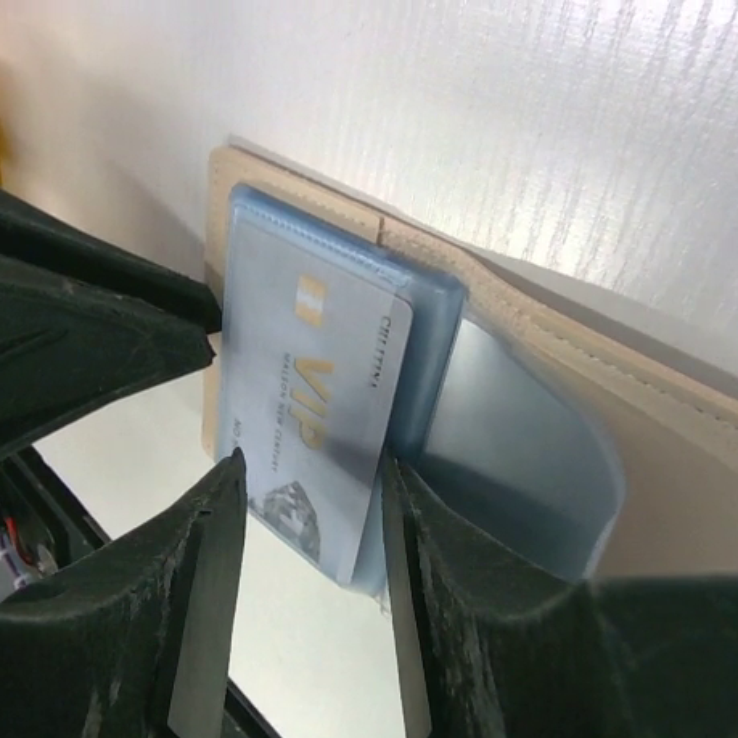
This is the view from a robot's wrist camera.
### does the gripper need to shift left to line up with the card holder at [732, 489]
Options: Yes | No
No

### pointing line of jaws within 0.047 metres of the silver-grey credit card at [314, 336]
Options: No | Yes
Yes

